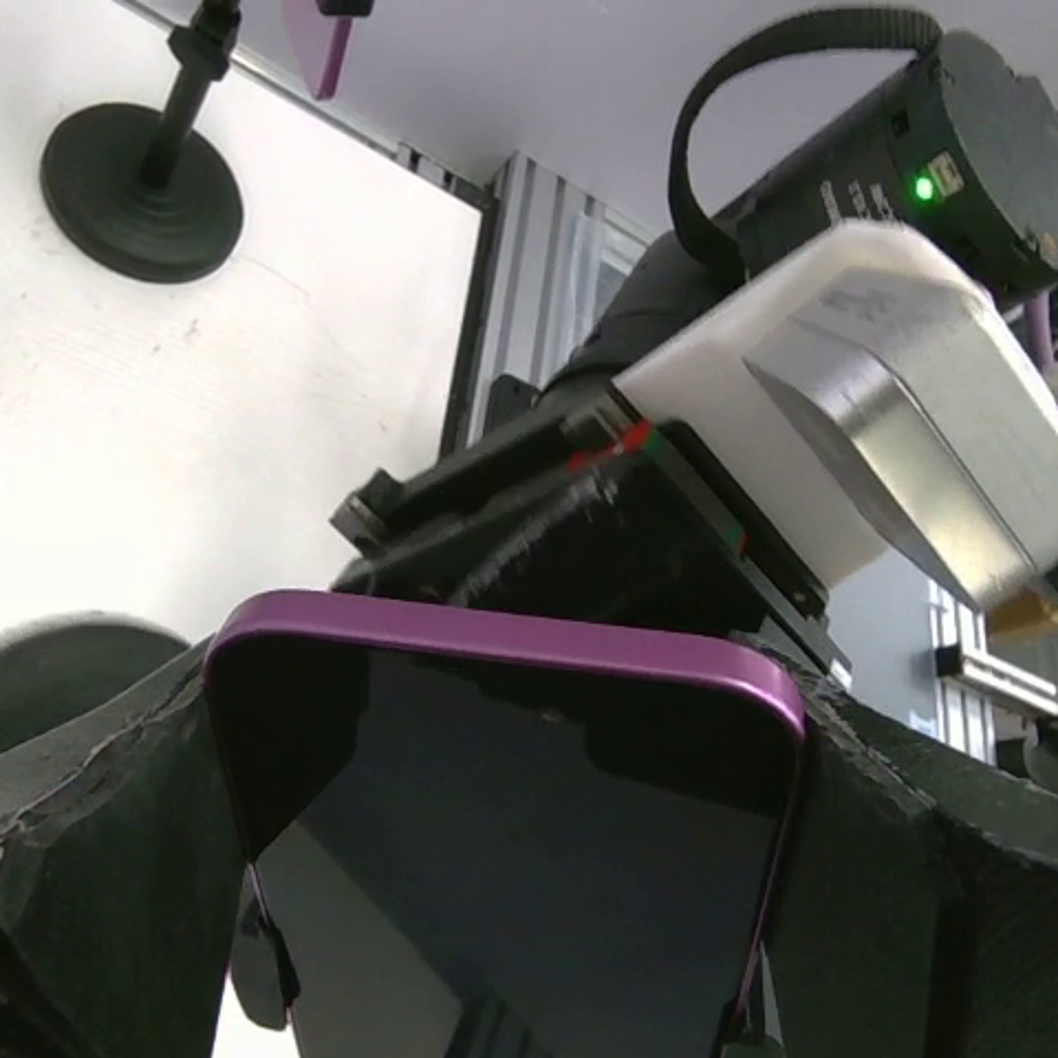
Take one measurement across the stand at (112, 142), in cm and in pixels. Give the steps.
Physical span ≈ 9.0 cm
Endpoints: (46, 143), (207, 141)
Span in the image = √((207 − 46)² + (143 − 141)²) = 161 px
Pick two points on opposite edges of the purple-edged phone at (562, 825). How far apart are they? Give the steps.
Physical span ≈ 7.0 cm
Endpoints: (239, 825), (785, 825)
Span in the image = 785 − 239 = 546 px
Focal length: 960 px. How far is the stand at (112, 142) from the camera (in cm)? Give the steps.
Depth = focal length × physical span ÷ span in the image = 960 × 9.0 ÷ 161 = 53.7 cm
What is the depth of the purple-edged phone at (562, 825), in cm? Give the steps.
Depth = focal length × physical span ÷ span in the image = 960 × 7.0 ÷ 546 = 12.3 cm
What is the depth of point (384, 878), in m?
0.13
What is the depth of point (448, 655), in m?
0.11
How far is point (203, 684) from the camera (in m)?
0.12
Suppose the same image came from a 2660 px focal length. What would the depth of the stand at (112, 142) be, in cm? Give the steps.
Depth = focal length × physical span ÷ span in the image = 2660 × 9.0 ÷ 161 = 148.7 cm
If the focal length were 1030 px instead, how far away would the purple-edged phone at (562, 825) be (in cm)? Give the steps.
Depth = focal length × physical span ÷ span in the image = 1030 × 7.0 ÷ 546 = 13.2 cm
